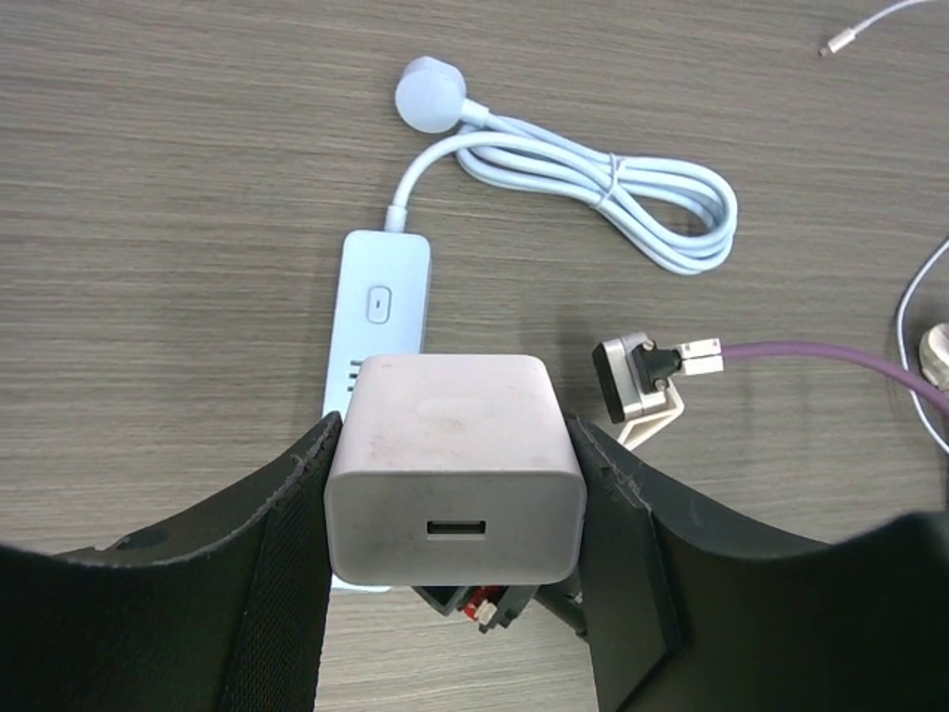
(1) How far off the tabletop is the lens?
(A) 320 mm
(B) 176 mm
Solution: A
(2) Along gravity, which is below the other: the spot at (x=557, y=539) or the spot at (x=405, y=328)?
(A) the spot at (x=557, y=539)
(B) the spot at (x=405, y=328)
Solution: B
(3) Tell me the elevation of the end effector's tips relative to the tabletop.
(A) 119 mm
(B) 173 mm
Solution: B
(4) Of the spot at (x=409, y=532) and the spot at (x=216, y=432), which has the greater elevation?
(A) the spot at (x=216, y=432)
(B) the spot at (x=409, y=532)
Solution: B
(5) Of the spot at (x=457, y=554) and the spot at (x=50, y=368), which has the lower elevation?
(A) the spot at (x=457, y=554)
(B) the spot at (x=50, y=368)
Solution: B
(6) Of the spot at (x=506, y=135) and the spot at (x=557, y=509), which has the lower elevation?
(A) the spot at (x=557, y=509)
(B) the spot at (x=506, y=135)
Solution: B
